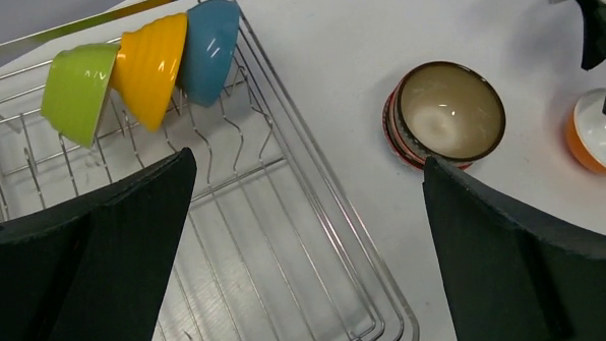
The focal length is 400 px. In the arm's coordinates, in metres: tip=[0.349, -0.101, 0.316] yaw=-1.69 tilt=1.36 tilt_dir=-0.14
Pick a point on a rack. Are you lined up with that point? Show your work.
Rack: pixel (281, 274)
Going straight down, the gripper lands at: (292, 265)
Gap right in the picture ~ -0.011 m
Gap up in the picture ~ -0.009 m
Picture right, in the arm's axes = (cos(yaw), sin(yaw)) = (cos(-1.69), sin(-1.69)) = (-0.119, -0.993)
Picture up, in the arm's axes = (-sin(yaw), cos(yaw)) = (0.993, -0.119)
Move = gap right * picture right + gap up * picture up = -0.011 * (-0.119, -0.993) + (-0.009) * (0.993, -0.119) = (-0.008, 0.012) m
Goal = tip + move = (0.349, -0.101) + (-0.008, 0.012) = (0.341, -0.089) m
Length of the move = sqrt((-0.008)**2 + 0.012**2) = 0.014 m
Lined up (within 0.02 m)? 0.014 < 0.02, so yes
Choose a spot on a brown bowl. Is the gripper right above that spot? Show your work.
Brown bowl: pixel (448, 113)
Going straight down, the gripper lands at: (292, 265)
Gap right in the picture ~ 0.168 m
Gap up in the picture ~ 0.159 m
Picture right, in the arm's axes = (cos(yaw), sin(yaw)) = (cos(-1.69), sin(-1.69)) = (-0.119, -0.993)
Picture up, in the arm's axes = (-sin(yaw), cos(yaw)) = (0.993, -0.119)
Move = gap right * picture right + gap up * picture up = 0.168 * (-0.119, -0.993) + 0.159 * (0.993, -0.119) = (0.138, -0.186) m
Goal = tip + move = (0.349, -0.101) + (0.138, -0.186) = (0.487, -0.287) m
Length of the move = sqrt(0.138**2 + (-0.186)**2) = 0.232 m
Lined up (within 0.02 m)? 0.232 >= 0.02, so no
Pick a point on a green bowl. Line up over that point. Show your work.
Green bowl: pixel (75, 93)
Going straight down, the gripper lands at: (292, 265)
Gap right in the picture ~ -0.199 m
Gap up in the picture ~ 0.121 m
Picture right, in the arm's axes = (cos(yaw), sin(yaw)) = (cos(-1.69), sin(-1.69)) = (-0.119, -0.993)
Picture up, in the arm's axes = (-sin(yaw), cos(yaw)) = (0.993, -0.119)
Move = gap right * picture right + gap up * picture up = -0.199 * (-0.119, -0.993) + 0.121 * (0.993, -0.119) = (0.144, 0.183) m
Goal = tip + move = (0.349, -0.101) + (0.144, 0.183) = (0.493, 0.082) m
Length of the move = sqrt(0.144**2 + 0.183**2) = 0.233 m
Lined up to begin with (within 0.02 m)? 0.233 >= 0.02, so no
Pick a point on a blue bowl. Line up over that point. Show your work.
Blue bowl: pixel (214, 21)
Going straight down, the gripper lands at: (292, 265)
Gap right in the picture ~ -0.088 m
Gap up in the picture ~ 0.201 m
Picture right, in the arm's axes = (cos(yaw), sin(yaw)) = (cos(-1.69), sin(-1.69)) = (-0.119, -0.993)
Picture up, in the arm's axes = (-sin(yaw), cos(yaw)) = (0.993, -0.119)
Move = gap right * picture right + gap up * picture up = -0.088 * (-0.119, -0.993) + 0.201 * (0.993, -0.119) = (0.210, 0.063) m
Goal = tip + move = (0.349, -0.101) + (0.210, 0.063) = (0.559, -0.038) m
Length of the move = sqrt(0.210**2 + 0.063**2) = 0.219 m
Lined up to begin with (within 0.02 m)? 0.219 >= 0.02, so no
